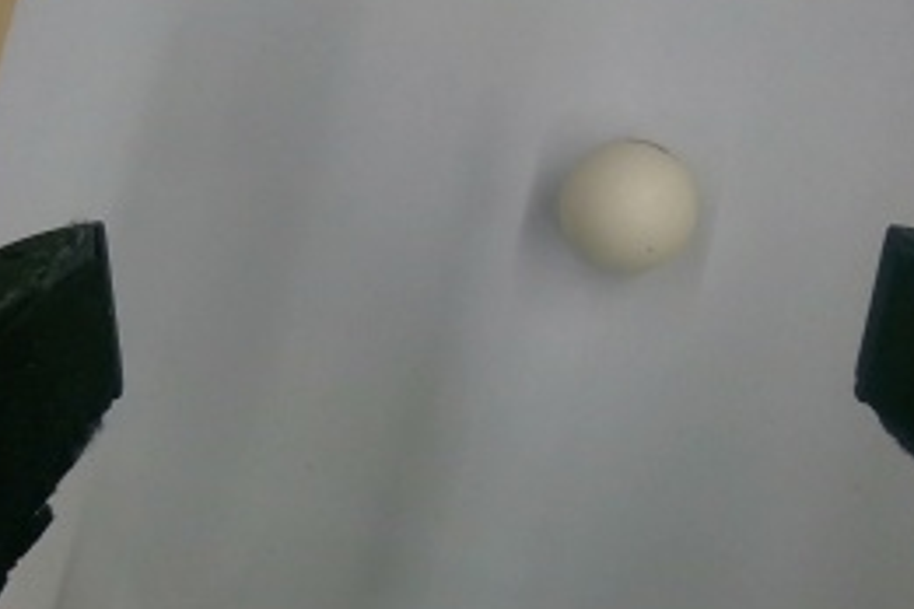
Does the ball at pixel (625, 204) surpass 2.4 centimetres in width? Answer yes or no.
yes
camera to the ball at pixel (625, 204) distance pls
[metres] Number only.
0.207
